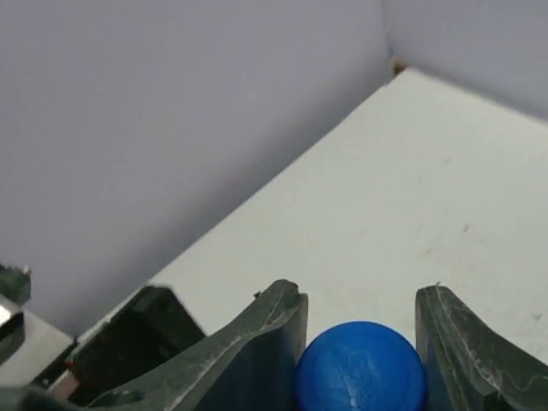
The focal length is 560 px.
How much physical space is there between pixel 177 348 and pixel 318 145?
2.040ft

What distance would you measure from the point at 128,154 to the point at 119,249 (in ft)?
0.46

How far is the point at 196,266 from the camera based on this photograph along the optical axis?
812mm

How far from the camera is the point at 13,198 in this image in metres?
0.70

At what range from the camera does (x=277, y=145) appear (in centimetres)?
91.8

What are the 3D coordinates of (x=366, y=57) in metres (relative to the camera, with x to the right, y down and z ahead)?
(0.161, -0.255, 0.953)

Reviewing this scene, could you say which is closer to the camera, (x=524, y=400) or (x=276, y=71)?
(x=524, y=400)

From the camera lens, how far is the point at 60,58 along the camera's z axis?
665 mm

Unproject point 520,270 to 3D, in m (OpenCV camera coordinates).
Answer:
(0.297, 0.078, 0.632)

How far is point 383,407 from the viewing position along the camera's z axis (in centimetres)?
11.2

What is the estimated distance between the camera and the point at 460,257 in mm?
674

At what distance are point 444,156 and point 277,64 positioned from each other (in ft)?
0.93

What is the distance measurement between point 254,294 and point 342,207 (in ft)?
0.58

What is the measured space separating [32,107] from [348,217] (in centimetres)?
40.3

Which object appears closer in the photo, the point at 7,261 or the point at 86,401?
the point at 86,401

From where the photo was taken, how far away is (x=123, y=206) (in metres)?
0.79

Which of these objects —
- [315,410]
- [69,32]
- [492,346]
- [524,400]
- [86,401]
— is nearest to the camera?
[524,400]

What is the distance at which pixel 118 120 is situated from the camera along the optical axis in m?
0.74

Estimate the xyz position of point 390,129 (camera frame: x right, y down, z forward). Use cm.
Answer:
(18.7, -12.1, 87.2)

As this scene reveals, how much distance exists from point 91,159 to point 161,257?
7.62 inches

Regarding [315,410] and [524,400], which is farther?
[315,410]

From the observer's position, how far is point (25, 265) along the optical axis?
742mm

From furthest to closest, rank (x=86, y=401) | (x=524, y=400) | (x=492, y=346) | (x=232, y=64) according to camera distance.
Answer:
(x=232, y=64) → (x=86, y=401) → (x=492, y=346) → (x=524, y=400)
